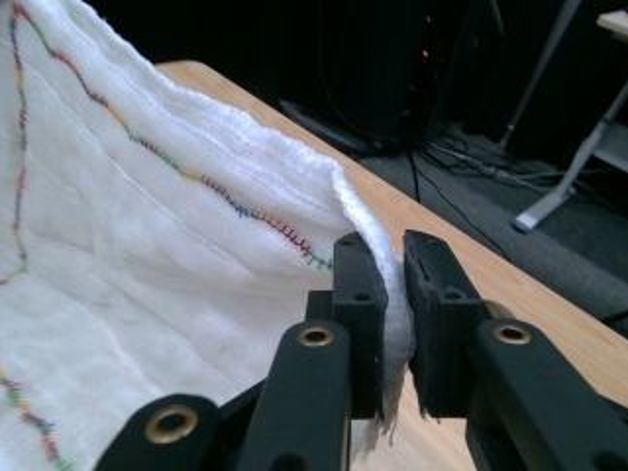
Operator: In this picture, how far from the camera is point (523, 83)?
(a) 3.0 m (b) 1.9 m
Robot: b
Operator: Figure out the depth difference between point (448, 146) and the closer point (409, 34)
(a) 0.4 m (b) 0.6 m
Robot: b
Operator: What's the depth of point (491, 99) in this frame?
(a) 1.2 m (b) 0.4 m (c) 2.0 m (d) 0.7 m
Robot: c
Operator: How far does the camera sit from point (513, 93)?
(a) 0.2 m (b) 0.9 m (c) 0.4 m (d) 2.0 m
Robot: d
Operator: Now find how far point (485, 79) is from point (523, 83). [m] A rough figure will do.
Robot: 0.2 m
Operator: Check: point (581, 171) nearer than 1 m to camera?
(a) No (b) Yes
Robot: a
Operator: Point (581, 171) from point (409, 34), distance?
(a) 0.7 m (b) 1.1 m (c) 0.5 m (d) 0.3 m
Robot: b
